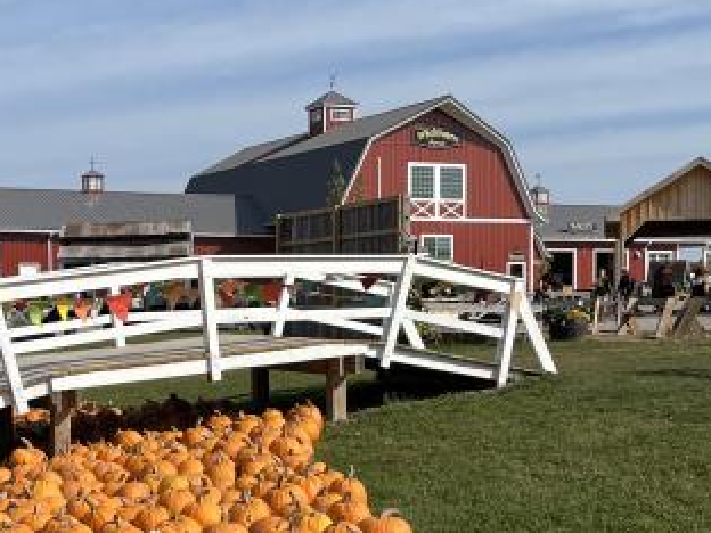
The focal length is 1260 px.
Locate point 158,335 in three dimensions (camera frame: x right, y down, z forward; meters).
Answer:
(-3.74, 1.32, 23.80)

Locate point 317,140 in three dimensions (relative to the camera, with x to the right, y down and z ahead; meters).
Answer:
(-1.34, -4.47, 44.91)

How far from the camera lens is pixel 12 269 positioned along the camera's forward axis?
41346mm

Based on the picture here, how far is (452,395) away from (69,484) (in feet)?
15.5

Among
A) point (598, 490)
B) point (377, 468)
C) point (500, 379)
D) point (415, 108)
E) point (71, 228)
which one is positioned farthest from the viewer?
point (415, 108)

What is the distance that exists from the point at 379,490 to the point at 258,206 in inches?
1453

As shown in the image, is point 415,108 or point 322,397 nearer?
point 322,397

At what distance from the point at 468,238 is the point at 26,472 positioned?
33187mm

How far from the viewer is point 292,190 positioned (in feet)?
139

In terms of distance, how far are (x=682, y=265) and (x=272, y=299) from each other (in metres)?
23.6

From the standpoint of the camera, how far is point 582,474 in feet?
27.1

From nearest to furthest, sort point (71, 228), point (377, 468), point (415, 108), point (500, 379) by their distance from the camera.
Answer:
1. point (377, 468)
2. point (500, 379)
3. point (71, 228)
4. point (415, 108)

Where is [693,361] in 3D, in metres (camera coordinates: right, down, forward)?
(3.65, 1.03, 13.93)

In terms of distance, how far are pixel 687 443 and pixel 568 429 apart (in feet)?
3.66

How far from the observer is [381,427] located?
35.2ft

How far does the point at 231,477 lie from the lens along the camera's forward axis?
8.46 m

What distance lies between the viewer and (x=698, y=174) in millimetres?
27824

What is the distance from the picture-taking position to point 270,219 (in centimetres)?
4384

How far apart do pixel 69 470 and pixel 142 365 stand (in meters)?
1.83

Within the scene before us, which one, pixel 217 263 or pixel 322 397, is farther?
pixel 322 397

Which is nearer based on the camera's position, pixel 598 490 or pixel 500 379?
pixel 598 490

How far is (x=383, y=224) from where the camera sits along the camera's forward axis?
16793 mm

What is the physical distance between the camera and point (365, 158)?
39.1 m
